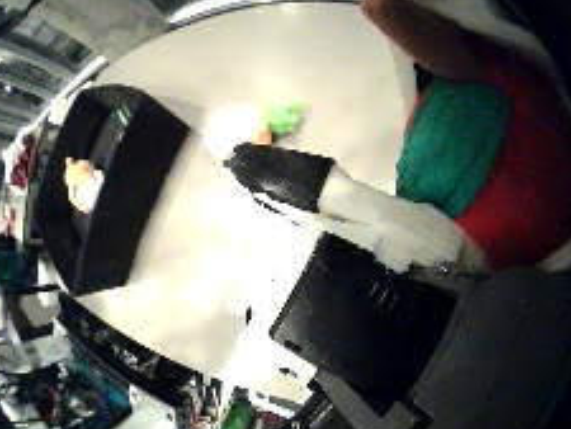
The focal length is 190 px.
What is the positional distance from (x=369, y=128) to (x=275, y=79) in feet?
0.65

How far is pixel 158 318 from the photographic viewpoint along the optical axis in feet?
1.00

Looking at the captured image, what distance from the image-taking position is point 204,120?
34.6cm

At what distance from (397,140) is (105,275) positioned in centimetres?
59.2

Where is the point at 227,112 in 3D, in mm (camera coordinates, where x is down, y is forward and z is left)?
(-148, 250, 78)

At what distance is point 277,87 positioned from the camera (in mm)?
334

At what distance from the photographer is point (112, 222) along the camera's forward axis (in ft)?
0.80

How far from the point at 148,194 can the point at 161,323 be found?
274mm

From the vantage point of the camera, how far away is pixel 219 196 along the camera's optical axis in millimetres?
321

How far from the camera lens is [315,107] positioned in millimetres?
320

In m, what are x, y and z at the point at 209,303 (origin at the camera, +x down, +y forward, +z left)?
(0.159, 0.300, 0.132)

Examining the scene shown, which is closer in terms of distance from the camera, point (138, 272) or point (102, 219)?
point (102, 219)

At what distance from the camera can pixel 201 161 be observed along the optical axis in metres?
0.34

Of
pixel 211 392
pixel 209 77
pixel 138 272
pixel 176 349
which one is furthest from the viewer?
pixel 211 392

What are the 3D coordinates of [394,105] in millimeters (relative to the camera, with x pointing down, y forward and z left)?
(-198, 304, -204)

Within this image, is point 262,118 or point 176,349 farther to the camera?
point 176,349

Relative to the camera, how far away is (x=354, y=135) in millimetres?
307

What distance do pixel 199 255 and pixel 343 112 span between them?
1.176 ft

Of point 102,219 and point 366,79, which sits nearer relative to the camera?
point 102,219

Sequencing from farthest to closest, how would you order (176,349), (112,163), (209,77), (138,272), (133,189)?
(209,77)
(138,272)
(176,349)
(133,189)
(112,163)

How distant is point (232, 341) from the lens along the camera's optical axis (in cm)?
28.5

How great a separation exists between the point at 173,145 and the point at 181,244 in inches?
7.65

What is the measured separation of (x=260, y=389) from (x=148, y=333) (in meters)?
0.28
